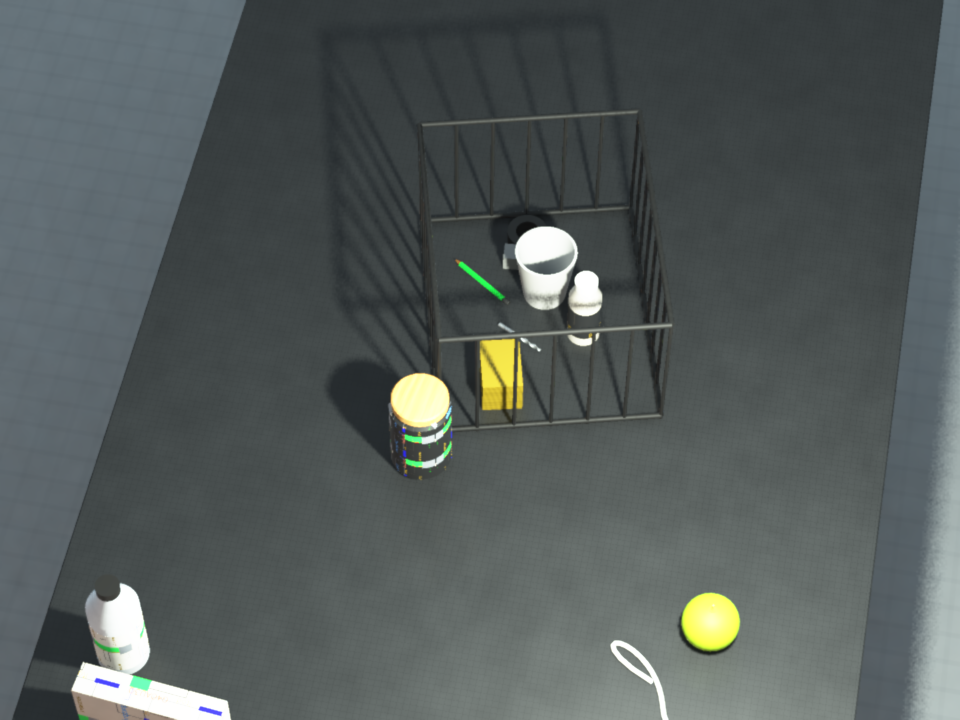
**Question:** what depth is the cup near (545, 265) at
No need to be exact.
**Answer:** roughly 3.4 metres

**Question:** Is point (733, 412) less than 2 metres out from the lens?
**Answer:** no

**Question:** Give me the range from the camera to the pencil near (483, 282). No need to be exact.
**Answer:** roughly 3.5 metres

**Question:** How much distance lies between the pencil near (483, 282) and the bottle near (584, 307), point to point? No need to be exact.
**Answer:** roughly 0.2 metres

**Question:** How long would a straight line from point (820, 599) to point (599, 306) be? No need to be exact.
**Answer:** roughly 0.5 metres

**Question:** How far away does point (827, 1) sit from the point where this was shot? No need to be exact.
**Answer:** roughly 3.7 metres

